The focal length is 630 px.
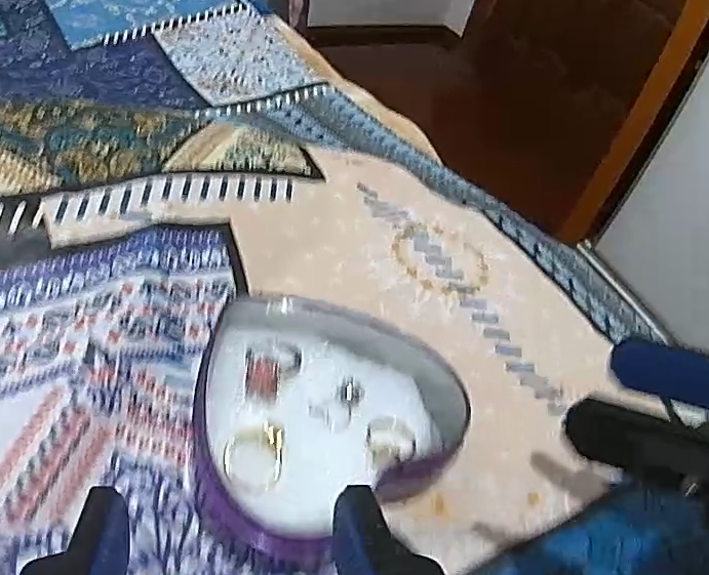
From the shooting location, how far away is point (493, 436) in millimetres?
259

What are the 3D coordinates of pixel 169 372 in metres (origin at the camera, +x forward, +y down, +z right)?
(0.241, 0.034, -0.073)

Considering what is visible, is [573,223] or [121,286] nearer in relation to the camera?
[121,286]

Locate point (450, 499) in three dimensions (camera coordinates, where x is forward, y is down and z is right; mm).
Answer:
(234, 81, 39)

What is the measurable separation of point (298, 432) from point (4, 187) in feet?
0.552

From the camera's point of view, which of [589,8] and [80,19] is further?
[589,8]

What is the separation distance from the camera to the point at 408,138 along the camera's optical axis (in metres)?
0.561

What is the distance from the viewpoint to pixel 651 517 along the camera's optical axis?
23.3 cm

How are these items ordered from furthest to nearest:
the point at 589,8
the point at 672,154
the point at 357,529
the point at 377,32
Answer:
the point at 377,32 → the point at 589,8 → the point at 672,154 → the point at 357,529

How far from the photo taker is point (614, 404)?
17.2cm

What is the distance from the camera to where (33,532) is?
0.562ft

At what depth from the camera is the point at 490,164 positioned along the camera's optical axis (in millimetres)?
1735

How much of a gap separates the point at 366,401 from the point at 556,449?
9.1cm

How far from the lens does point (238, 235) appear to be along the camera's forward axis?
0.966 feet

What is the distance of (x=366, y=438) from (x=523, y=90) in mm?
2018

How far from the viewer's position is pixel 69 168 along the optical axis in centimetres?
26.9

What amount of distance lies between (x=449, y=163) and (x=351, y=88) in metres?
1.098

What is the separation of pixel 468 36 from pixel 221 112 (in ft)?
6.097

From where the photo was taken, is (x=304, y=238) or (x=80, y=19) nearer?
(x=304, y=238)

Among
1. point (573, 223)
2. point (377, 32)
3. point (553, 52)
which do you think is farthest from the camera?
point (377, 32)

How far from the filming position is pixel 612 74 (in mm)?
1727

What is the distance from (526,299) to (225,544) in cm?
20.4

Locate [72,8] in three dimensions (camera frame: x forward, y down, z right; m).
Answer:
(0.572, -0.303, -0.281)
